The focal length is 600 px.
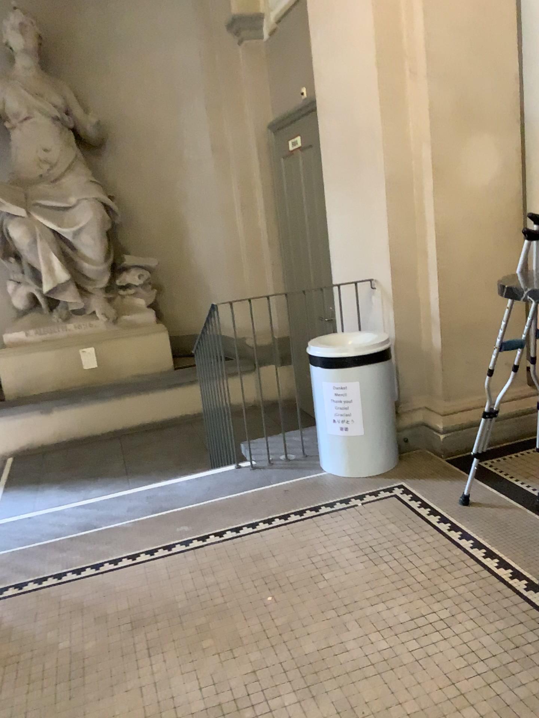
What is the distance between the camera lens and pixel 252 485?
3.31 meters

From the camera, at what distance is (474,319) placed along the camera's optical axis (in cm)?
334

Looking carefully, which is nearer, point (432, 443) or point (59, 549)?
point (59, 549)

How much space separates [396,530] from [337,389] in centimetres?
76

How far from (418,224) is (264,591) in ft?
6.76

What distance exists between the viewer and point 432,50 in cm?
302

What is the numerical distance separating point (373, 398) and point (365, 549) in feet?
2.89

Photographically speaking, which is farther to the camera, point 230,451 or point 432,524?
point 230,451

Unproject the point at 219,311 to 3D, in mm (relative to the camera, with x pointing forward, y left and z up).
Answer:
(3383, 291, 257)

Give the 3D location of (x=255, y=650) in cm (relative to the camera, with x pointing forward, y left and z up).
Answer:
(201, 5, -98)

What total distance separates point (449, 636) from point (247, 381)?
5.97 ft

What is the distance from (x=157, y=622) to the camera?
2.22 m

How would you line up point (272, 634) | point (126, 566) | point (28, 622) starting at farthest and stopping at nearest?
1. point (126, 566)
2. point (28, 622)
3. point (272, 634)

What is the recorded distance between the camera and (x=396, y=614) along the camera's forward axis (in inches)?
82.8

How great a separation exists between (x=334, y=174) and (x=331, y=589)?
8.02ft

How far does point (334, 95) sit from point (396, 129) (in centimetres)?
58

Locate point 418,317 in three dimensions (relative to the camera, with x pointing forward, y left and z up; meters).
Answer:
(3.37, -0.83, 0.22)

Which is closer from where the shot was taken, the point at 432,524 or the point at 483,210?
the point at 432,524

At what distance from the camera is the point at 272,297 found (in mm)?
3459

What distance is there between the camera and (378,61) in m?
3.14

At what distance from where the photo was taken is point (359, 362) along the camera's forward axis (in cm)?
308

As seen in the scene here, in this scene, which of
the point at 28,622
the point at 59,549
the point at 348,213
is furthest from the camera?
the point at 348,213

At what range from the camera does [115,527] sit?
9.78ft
